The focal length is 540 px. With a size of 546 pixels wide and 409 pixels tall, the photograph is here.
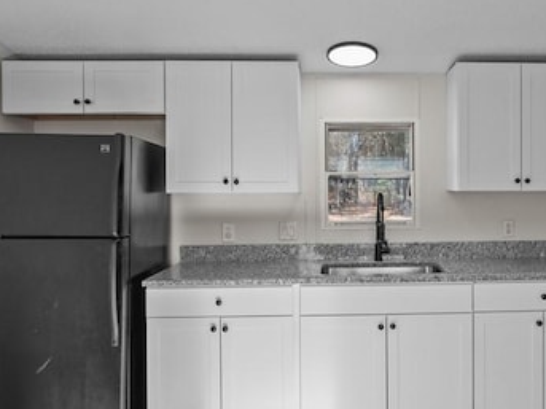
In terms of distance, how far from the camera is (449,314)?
110 inches

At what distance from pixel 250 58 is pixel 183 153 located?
27.0 inches

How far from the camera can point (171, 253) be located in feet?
11.9

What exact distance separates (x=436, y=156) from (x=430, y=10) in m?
1.16

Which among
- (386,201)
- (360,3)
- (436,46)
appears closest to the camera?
(360,3)

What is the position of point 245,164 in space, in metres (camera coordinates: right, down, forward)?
(-0.15, -0.23, 3.24)

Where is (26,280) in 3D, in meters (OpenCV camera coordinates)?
(-1.15, 0.36, 2.79)

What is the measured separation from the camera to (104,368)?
2771 millimetres

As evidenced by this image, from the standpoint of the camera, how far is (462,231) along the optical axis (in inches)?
136

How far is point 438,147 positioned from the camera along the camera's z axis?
347cm

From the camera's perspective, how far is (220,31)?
9.55 feet

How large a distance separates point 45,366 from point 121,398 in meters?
0.39

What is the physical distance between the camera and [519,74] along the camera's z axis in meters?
3.04

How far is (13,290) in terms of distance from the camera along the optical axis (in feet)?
9.17

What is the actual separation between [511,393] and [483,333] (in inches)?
14.0

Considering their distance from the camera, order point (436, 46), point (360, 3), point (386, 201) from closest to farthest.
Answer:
point (360, 3) → point (436, 46) → point (386, 201)

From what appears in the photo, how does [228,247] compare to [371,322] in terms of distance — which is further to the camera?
[228,247]

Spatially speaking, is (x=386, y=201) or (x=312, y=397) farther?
(x=386, y=201)

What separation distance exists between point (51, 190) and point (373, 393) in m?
1.90

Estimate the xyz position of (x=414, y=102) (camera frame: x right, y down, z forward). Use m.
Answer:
(0.93, -0.67, 3.48)

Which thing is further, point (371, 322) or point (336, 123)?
point (336, 123)

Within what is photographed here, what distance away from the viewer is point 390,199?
355 centimetres

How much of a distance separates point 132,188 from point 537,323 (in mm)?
2228
